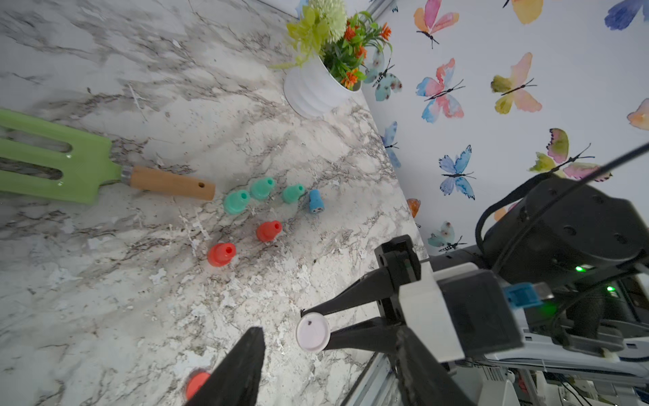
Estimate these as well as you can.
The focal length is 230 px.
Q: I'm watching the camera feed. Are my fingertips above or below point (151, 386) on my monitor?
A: above
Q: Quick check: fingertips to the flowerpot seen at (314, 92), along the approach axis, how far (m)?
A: 0.392
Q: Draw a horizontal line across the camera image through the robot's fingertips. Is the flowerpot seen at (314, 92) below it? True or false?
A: false
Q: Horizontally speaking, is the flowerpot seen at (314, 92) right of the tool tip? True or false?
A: false
